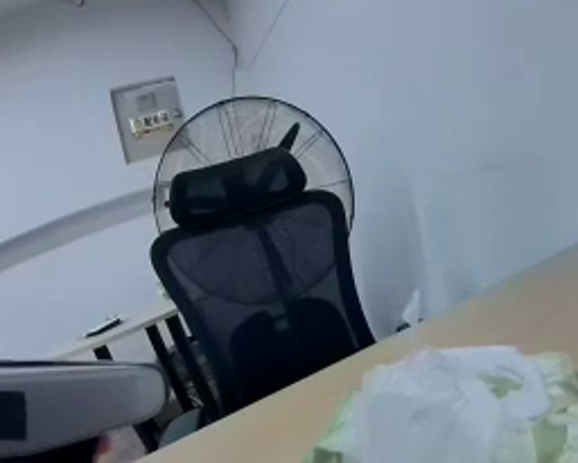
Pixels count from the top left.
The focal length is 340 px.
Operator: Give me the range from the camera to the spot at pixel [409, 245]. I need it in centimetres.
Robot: 131.8 centimetres
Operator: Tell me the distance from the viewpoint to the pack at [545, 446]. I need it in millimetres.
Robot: 106 millimetres
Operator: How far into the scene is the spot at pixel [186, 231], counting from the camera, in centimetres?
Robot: 92.1 centimetres
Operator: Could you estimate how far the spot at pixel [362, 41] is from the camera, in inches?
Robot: 52.4 inches
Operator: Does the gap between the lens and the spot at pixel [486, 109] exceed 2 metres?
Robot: nope
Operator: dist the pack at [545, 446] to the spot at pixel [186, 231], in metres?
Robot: 0.905 metres
